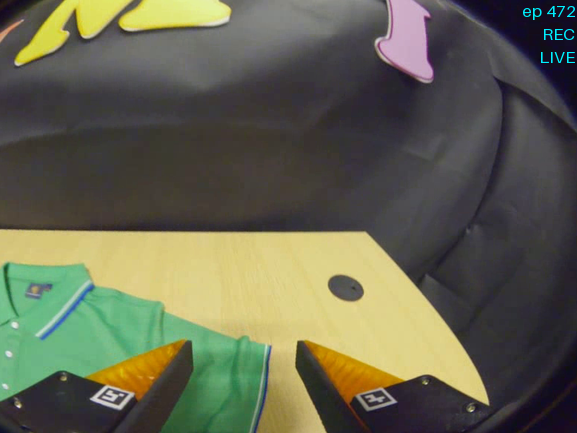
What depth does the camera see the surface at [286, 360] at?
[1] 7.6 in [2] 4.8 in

[1]

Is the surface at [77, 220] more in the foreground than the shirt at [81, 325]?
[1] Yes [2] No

[2]

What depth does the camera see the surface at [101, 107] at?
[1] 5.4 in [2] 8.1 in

[2]

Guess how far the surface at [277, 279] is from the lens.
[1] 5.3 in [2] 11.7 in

[2]

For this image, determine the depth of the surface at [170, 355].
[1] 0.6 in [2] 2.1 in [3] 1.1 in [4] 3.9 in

[4]

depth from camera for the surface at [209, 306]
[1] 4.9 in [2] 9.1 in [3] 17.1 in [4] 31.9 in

[2]

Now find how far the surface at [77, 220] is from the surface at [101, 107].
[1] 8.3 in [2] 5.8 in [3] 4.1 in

[1]

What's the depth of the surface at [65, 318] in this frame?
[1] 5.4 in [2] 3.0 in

[1]

